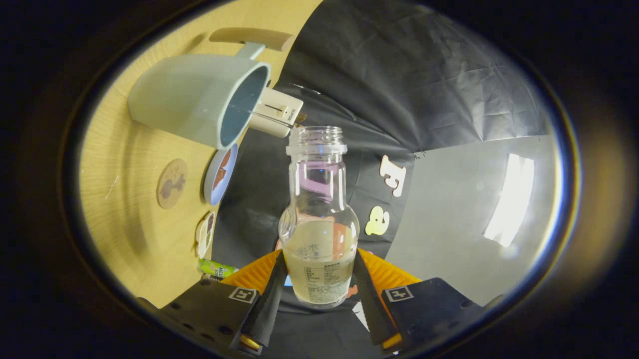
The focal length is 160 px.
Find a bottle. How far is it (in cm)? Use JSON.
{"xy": [319, 220], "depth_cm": 10.3}
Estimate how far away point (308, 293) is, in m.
0.112
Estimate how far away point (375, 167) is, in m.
1.253
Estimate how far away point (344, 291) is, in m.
0.122
